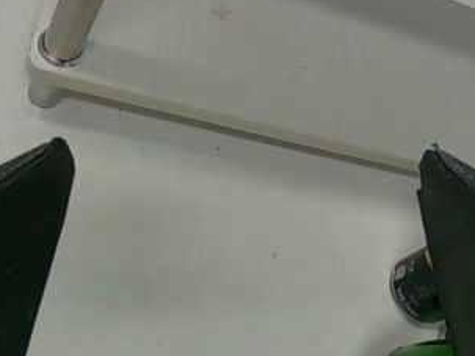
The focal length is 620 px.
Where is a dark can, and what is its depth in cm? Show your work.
Pixel: (414, 283)
Edges: (407, 258), (422, 325)
Size in the image = √((422 − 407)² + (325 − 258)²) = 69 px
Real size ≈ 5.7 cm
Distance = focal length × real size ÷ size in the image = 620 × 5.7 ÷ 69 = 51.2 cm
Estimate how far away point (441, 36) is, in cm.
59.1
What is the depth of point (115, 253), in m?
0.421
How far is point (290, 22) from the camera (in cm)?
50.8
